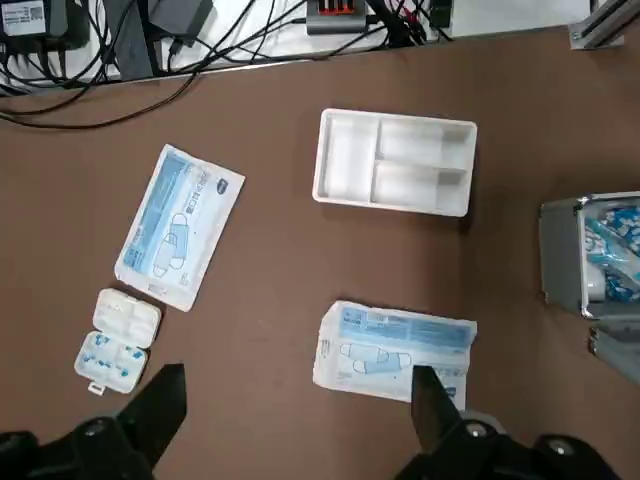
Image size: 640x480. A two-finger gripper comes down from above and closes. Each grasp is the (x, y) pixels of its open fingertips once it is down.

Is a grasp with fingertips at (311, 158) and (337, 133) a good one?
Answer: No

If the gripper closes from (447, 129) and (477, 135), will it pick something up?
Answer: No

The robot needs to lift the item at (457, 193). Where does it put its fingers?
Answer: [[411, 174], [415, 154]]

